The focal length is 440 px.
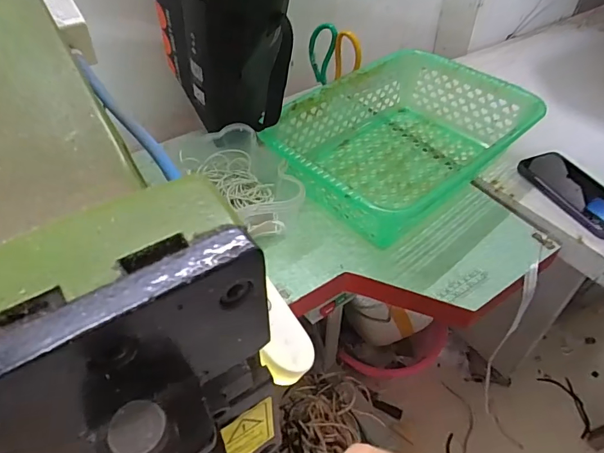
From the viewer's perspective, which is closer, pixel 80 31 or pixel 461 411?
pixel 80 31

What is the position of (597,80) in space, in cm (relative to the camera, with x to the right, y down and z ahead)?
(59.7, -29.6, 88.8)

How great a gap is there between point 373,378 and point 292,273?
766mm

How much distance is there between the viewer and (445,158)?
693 millimetres

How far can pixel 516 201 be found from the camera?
62.1cm

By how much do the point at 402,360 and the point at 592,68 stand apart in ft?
2.651

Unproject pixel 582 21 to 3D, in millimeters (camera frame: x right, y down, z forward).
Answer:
(733, -535, 1146)

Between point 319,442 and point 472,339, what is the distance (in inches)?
20.18

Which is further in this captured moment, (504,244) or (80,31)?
(504,244)

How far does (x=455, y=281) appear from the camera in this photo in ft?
1.756

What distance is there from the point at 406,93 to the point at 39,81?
70.4cm

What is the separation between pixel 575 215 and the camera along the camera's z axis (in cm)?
60.4

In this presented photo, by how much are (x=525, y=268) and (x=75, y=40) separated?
1.727ft

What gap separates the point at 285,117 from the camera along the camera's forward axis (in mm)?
630

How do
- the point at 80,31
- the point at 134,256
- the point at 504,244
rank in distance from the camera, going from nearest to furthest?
1. the point at 134,256
2. the point at 80,31
3. the point at 504,244

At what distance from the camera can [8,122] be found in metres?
0.158

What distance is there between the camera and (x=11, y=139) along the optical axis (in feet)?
0.509

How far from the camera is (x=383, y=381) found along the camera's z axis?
119.0 centimetres

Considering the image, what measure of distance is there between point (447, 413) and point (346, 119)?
0.837m

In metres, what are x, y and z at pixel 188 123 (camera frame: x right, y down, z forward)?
(-0.200, -0.181, 0.775)

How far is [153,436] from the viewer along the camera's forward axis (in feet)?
0.297

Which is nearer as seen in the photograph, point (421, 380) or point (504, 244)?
point (504, 244)

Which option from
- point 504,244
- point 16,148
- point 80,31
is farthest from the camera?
point 504,244
